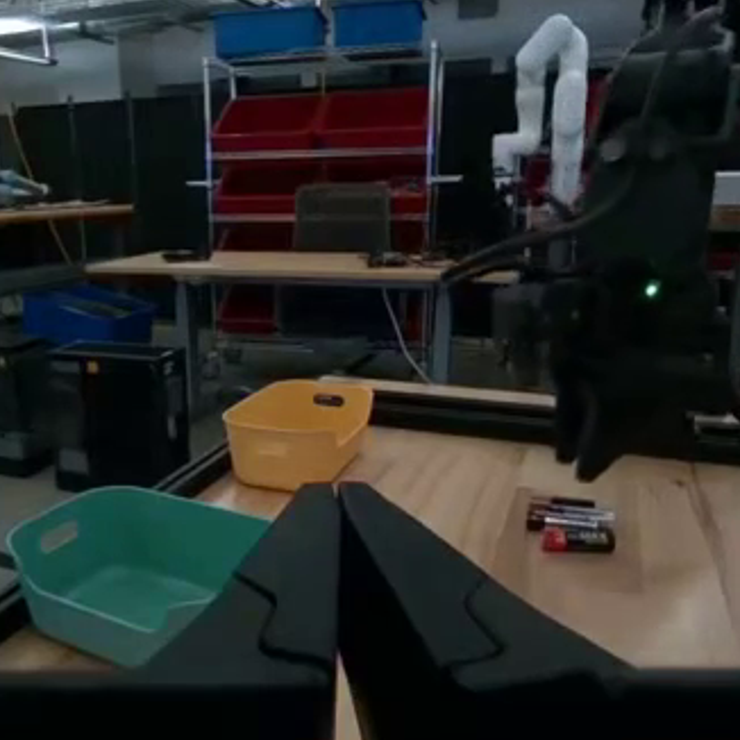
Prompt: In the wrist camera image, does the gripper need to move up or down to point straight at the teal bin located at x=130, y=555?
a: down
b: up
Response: a

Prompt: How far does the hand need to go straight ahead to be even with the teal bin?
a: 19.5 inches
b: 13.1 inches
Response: b

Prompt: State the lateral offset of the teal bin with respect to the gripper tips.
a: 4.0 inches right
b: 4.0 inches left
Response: b

